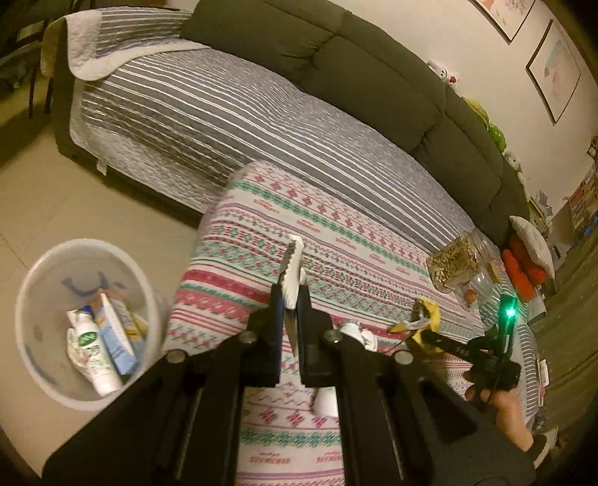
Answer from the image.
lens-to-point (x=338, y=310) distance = 278 mm
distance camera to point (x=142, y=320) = 282 mm
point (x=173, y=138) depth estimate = 396 mm
